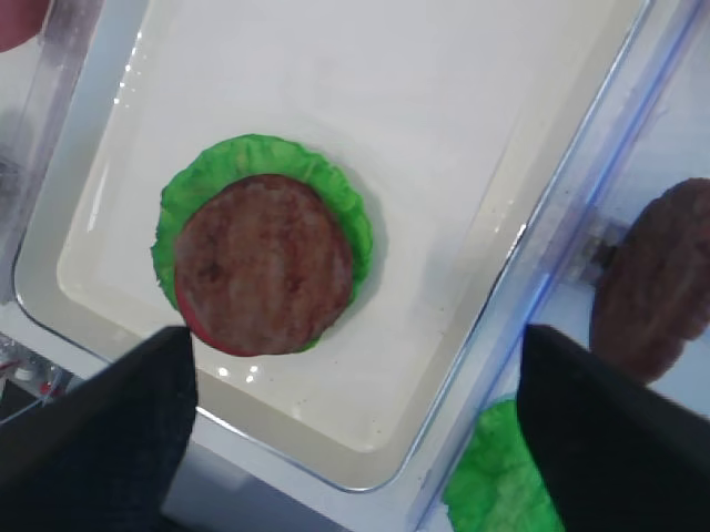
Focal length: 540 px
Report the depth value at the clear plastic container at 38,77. Roughly 32.4 centimeters from the viewpoint.
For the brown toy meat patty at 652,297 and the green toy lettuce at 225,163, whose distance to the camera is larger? The green toy lettuce, it's more distant.
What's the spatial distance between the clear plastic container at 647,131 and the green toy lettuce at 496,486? Approximately 19.7 centimeters.
